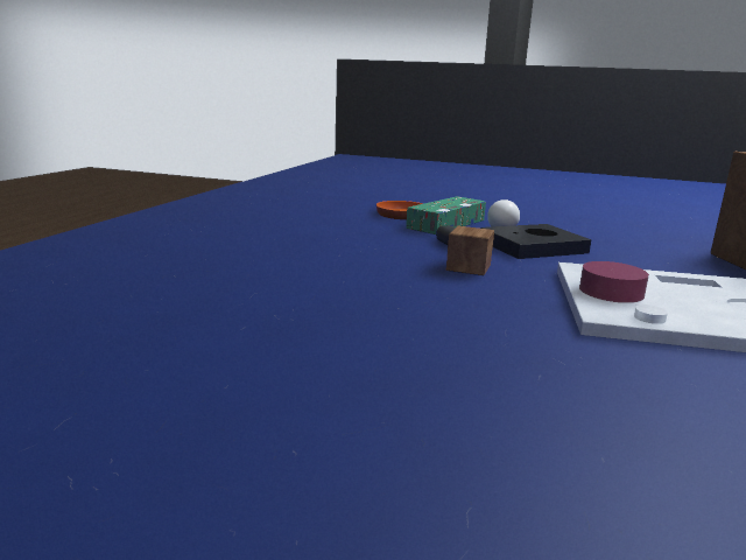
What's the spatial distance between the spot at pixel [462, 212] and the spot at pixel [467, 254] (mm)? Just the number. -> 197
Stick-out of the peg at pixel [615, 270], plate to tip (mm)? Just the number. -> 20
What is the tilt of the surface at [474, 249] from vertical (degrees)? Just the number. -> 0
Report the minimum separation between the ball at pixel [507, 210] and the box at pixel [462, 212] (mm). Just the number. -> 27
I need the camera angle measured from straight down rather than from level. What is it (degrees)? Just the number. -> 72
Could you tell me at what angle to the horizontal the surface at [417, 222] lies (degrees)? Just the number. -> 90
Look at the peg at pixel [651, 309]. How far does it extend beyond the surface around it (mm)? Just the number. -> 7
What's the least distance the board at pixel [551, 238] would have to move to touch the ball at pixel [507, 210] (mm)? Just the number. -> 15
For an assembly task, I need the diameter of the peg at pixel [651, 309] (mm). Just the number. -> 22
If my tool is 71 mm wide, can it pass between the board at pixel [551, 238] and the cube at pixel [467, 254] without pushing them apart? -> Nope
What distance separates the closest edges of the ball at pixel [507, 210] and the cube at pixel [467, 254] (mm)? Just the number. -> 141
